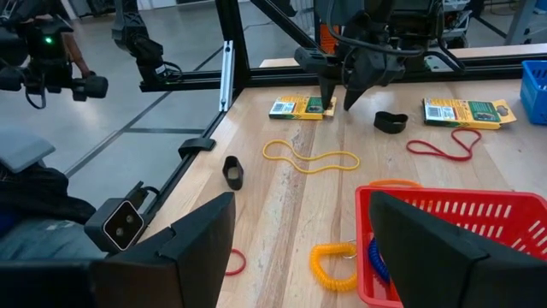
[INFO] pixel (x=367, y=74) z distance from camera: 0.39 meters.
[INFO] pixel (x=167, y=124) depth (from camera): 2.34 meters.
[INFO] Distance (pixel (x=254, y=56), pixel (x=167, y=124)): 1.36 meters.
